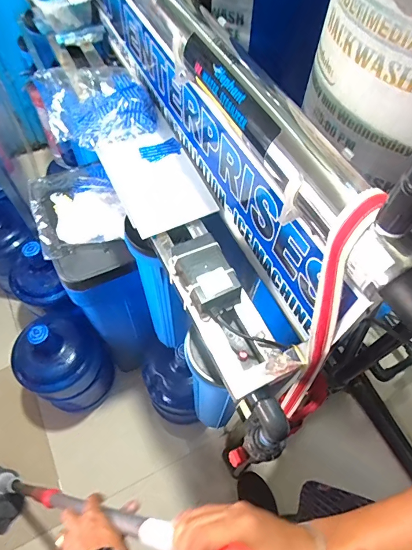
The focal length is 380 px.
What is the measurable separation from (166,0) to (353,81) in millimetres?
285

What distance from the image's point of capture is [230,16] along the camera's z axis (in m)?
0.576

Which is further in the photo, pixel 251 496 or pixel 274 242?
pixel 251 496

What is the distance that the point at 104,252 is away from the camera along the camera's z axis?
83.8cm

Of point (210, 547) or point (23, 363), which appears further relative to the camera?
point (23, 363)

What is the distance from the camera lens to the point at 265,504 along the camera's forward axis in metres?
1.250

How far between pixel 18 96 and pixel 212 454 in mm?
1706

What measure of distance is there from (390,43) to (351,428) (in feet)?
4.444

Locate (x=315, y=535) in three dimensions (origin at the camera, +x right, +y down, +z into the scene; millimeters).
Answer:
(108, 257, 374)

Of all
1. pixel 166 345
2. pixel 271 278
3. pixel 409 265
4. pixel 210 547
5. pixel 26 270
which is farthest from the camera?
pixel 26 270

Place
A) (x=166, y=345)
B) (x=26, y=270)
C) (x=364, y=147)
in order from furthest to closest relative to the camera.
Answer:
(x=26, y=270) > (x=166, y=345) > (x=364, y=147)

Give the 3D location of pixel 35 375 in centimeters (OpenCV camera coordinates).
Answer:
(-49.9, 29.4, 111.1)

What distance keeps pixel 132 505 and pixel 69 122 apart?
636 mm

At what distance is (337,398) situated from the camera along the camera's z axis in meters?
1.427

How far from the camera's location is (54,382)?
1114 mm

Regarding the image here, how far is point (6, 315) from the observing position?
5.158 ft

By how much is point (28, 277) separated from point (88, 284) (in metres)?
0.529

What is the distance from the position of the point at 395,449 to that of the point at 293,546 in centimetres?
122.9

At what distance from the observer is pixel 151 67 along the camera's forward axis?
0.648 meters

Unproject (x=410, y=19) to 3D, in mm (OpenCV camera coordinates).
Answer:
(162, -202, 300)

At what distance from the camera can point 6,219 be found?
135.0cm

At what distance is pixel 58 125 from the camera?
60.2 centimetres
